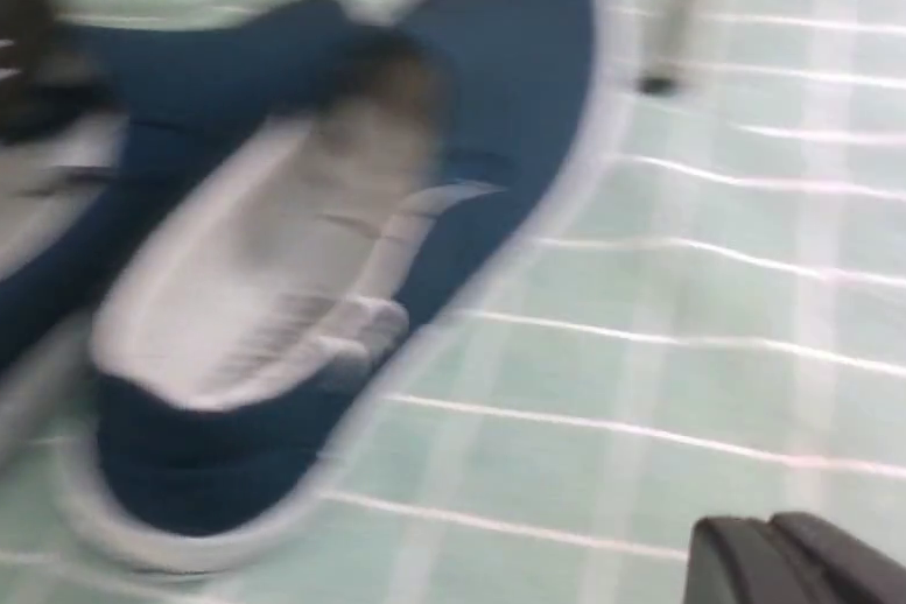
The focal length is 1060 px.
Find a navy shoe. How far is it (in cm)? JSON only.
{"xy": [282, 294], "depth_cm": 35.0}
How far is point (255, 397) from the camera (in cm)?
26.0
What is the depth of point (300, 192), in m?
0.359
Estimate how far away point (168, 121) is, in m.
0.331
